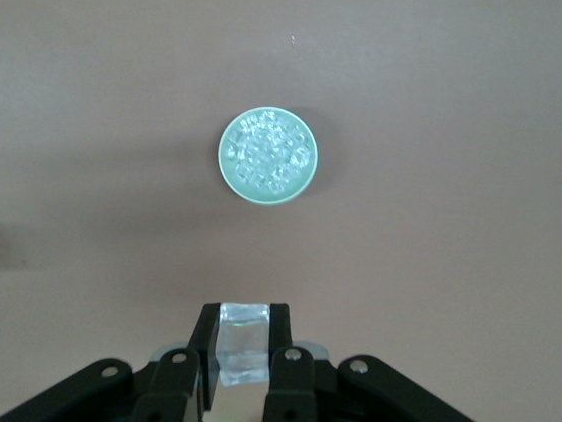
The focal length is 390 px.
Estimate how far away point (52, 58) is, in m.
0.555
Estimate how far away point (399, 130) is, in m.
0.567
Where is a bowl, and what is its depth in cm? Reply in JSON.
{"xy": [223, 155], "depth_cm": 53.9}
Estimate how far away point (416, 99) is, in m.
0.556
